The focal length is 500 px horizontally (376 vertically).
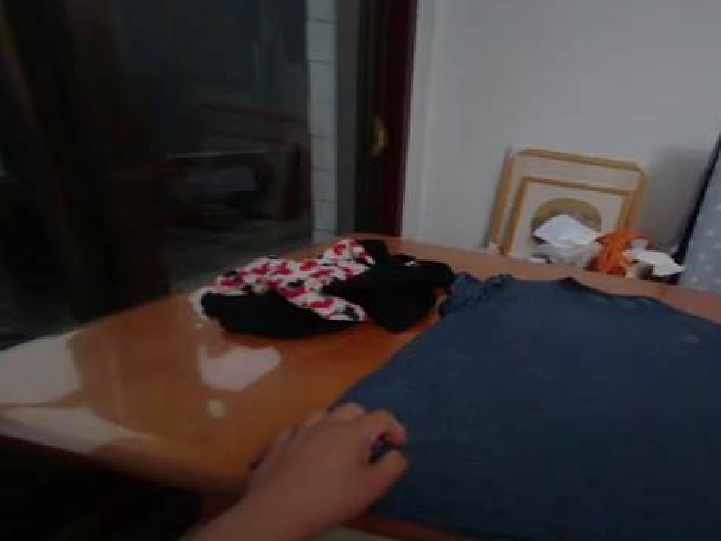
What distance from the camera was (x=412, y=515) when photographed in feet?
1.29

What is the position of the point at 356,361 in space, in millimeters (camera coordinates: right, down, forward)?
(-3, 153, 664)

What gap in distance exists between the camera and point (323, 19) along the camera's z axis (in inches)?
59.85

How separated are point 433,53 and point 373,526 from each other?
5.486ft

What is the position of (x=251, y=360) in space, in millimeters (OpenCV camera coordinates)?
(-121, 145, 679)

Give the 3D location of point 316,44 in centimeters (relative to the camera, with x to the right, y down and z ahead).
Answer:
(-9.8, -83.3, 158.2)

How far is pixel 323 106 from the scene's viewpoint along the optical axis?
1.66 m

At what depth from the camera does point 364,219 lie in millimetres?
1769

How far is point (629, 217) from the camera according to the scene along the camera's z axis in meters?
1.54

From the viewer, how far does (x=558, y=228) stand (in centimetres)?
160.1

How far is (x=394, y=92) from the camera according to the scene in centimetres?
153.9

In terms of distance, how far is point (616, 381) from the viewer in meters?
0.54

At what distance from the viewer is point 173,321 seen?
755 millimetres

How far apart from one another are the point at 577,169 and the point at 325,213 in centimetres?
86.1
